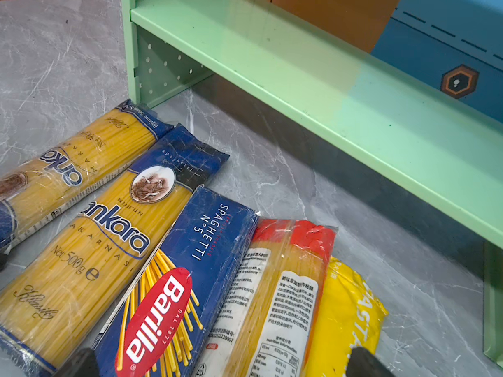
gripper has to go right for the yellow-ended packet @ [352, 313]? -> yes
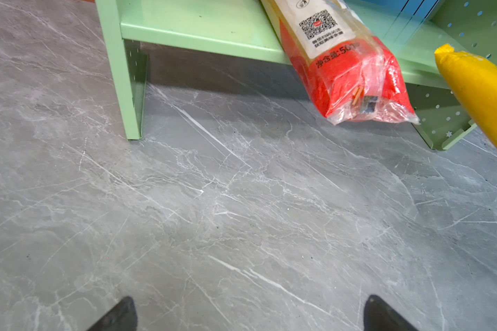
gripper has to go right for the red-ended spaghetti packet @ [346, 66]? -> yes
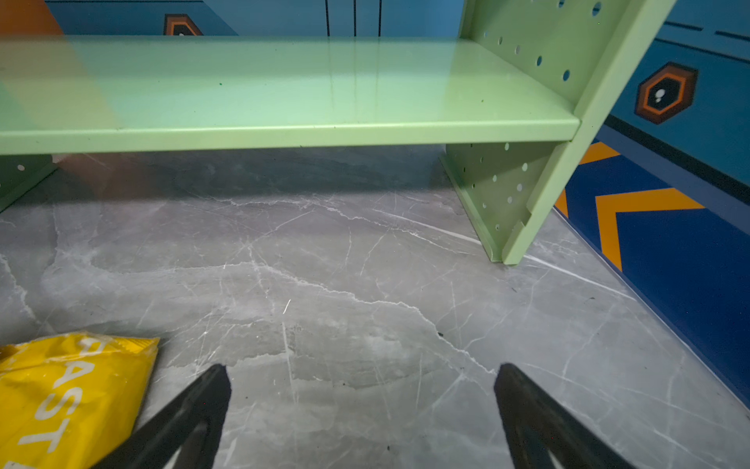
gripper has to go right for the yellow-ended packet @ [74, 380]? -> no
